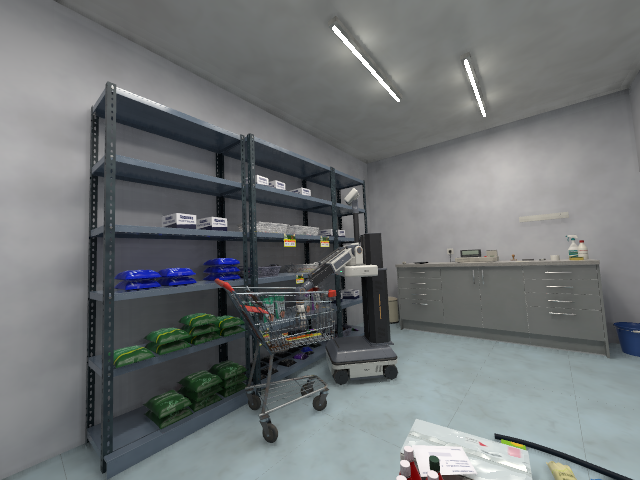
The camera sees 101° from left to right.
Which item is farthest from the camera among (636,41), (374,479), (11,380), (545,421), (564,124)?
(564,124)

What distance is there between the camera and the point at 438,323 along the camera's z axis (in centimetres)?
343.7

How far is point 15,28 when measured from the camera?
149.5cm

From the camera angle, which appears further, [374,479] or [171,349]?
[171,349]

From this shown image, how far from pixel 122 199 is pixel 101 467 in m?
1.544

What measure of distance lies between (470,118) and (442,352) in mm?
2811

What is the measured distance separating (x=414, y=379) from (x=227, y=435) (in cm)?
147.9

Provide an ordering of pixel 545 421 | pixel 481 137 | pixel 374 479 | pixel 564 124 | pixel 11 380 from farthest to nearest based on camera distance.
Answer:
pixel 481 137 > pixel 564 124 > pixel 545 421 > pixel 11 380 > pixel 374 479

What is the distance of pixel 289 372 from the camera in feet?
7.535

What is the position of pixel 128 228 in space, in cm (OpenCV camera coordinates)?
(-109.7, -6.6, 151.3)

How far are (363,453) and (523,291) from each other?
2.509 meters

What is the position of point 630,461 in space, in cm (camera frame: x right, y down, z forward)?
(149.6, 106.7, 127.3)

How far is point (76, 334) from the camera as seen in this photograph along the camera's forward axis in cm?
159.2

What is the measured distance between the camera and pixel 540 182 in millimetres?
3237

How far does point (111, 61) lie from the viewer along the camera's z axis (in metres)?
1.841

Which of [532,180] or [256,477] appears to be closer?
[256,477]

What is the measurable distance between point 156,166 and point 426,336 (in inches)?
132.23

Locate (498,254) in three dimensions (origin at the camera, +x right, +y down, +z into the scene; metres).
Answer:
(2.353, 0.191, 3.483)

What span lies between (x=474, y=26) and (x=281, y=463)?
309.6 cm

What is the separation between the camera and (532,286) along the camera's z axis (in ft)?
9.204

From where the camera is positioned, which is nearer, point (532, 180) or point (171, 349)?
point (171, 349)

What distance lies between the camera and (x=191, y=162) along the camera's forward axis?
2230 millimetres

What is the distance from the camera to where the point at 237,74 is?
2343mm
